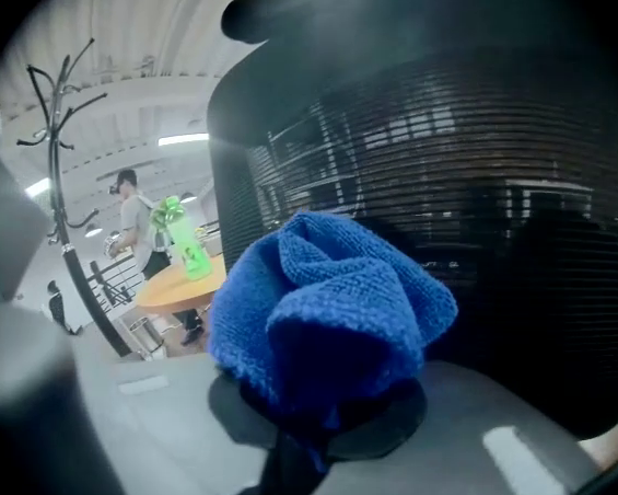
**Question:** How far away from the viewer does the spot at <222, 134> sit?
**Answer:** 195 mm

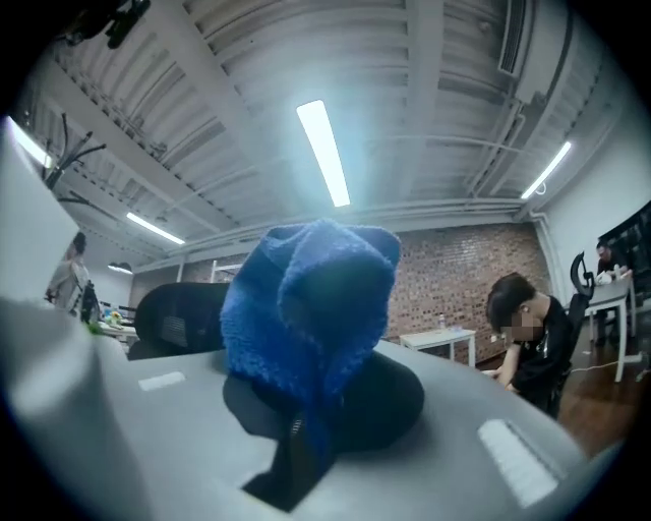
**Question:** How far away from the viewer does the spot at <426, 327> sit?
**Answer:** 1866 mm

